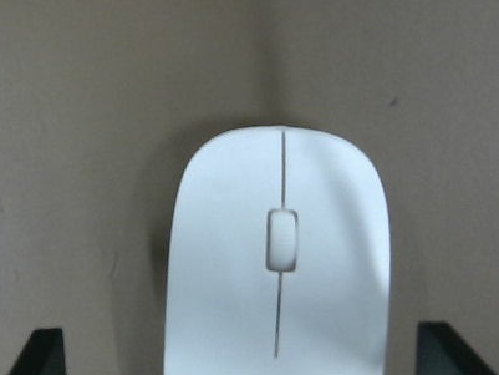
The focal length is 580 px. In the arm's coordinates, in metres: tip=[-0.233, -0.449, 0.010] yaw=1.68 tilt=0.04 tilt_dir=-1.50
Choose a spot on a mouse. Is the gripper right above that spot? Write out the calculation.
Mouse: pixel (279, 293)
Where the gripper would land: (236, 338)
Offset right in the picture ≈ 0.011 m
Offset up in the picture ≈ 0.016 m
Picture right, in the arm's axes = (cos(yaw), sin(yaw)) = (cos(1.68), sin(1.68)) = (-0.109, 0.994)
Picture up, in the arm's axes = (-sin(yaw), cos(yaw)) = (-0.994, -0.109)
Move = offset right · picture right + offset up · picture up = 0.011 · (-0.109, 0.994) + 0.016 · (-0.994, -0.109) = (-0.017, 0.009) m
Target = tip + move = (-0.233, -0.449) + (-0.017, 0.009) = (-0.250, -0.440) m
Length of the move = √((-0.017)² + 0.009²) = 0.019 m
Lined up (within 0.02 m)? 0.019 < 0.02, so yes
